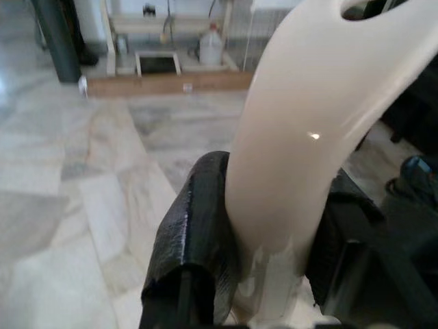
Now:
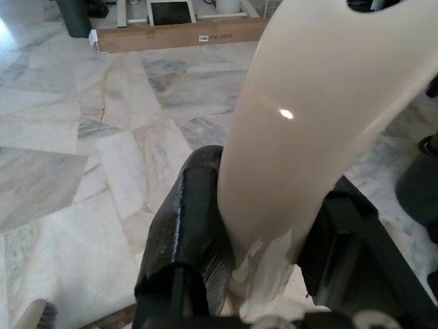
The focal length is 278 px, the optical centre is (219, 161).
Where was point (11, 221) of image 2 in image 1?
out of view
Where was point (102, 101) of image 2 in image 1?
[87, 143]
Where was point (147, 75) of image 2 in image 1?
[133, 120]
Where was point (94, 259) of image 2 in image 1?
[69, 306]
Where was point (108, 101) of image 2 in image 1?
[93, 144]
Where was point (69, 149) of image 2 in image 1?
[51, 190]
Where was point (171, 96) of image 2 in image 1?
[155, 140]
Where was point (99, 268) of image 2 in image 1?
[74, 316]
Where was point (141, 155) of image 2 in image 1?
[124, 196]
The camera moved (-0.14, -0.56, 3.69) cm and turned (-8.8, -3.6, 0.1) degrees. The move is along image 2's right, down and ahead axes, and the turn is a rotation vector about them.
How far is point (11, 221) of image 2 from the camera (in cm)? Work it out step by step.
In image 1: out of view, so can't triangulate
Depth ≈ 81.8 cm
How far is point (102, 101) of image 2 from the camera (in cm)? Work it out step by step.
In image 1: (87, 143)
Lens distortion: small
Corrected for the turn = (87, 143) rotated by (8.8, 3.6, -0.1) degrees = (105, 101)
Parallax in x = 105 − 102 = 3 px, too small to triangulate
Depth ≈ 114.8 cm
